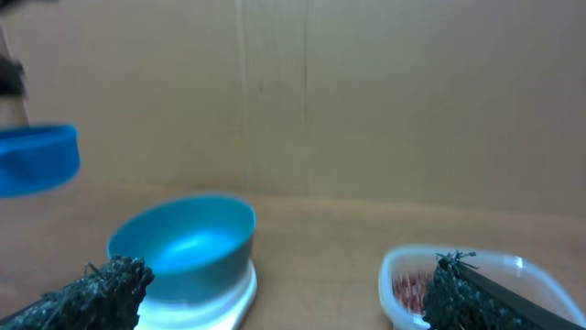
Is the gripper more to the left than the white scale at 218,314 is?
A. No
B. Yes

A.

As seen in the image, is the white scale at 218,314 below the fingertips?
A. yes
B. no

A.

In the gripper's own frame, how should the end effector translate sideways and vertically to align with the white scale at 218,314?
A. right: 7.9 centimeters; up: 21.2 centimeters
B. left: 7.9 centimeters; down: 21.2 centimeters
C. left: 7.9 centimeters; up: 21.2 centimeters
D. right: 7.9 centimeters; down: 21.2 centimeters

B.

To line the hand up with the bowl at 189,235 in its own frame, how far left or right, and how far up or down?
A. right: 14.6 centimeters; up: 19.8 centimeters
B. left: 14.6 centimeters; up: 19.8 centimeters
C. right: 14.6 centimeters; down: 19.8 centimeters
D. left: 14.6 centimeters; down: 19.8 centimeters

D.

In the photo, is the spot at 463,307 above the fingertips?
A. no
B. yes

A.

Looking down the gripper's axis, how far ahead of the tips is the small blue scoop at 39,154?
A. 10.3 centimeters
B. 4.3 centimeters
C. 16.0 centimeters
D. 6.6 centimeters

C.

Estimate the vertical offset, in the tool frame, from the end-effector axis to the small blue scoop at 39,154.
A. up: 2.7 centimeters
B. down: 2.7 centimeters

B.

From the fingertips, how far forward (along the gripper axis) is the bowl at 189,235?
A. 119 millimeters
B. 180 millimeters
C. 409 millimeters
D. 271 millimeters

D.

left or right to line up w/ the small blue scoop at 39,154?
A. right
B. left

B.

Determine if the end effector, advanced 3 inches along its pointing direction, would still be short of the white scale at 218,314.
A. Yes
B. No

A.

